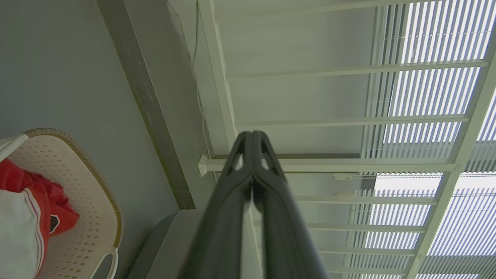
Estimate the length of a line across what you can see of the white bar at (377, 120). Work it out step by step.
Physical size: about 78.4 cm
Endpoints: (236, 126), (467, 117)
Size in pixels = sqrt((467 - 236)^2 + (126 - 117)^2) = 231 px
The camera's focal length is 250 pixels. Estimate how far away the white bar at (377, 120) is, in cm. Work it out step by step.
Depth = focal length * physical size / size in pixels = 250 * 78.4 / 231 = 84.8 cm
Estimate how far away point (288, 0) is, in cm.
81.7
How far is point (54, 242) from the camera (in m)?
0.466
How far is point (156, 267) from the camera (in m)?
0.627
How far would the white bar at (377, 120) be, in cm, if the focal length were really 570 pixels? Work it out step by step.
Depth = focal length * physical size / size in pixels = 570 * 78.4 / 231 = 193.5 cm
